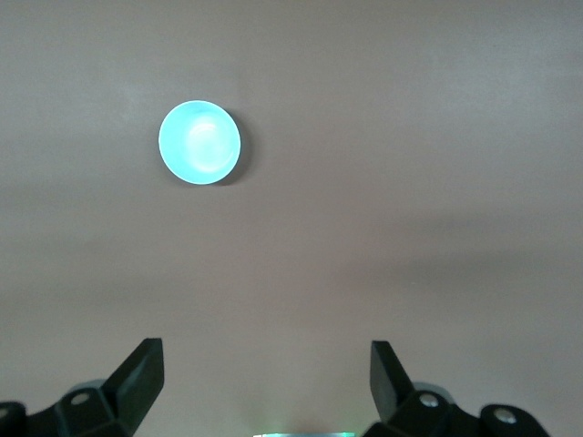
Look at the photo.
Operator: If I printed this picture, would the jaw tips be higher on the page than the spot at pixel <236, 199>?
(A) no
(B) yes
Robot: (A)
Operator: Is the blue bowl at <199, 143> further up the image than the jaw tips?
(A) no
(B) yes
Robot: (B)
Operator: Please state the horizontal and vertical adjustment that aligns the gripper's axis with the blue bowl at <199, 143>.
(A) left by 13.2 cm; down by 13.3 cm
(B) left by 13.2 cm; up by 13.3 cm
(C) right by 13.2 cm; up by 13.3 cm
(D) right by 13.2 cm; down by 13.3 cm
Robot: (B)
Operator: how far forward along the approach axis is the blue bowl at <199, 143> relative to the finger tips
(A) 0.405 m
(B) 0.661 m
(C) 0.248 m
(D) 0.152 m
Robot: (A)
